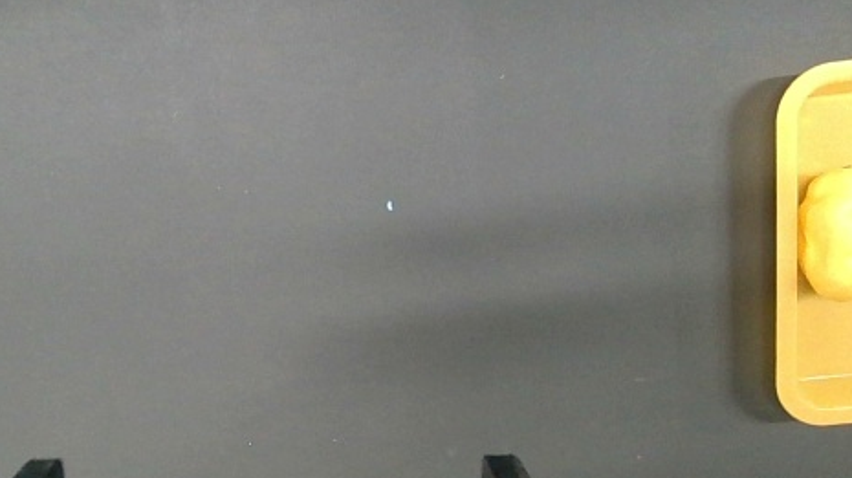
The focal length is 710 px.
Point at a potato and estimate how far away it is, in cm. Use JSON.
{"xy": [847, 233], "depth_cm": 47.1}
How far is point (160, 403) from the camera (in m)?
0.57
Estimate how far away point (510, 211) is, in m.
0.53
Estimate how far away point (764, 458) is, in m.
0.56
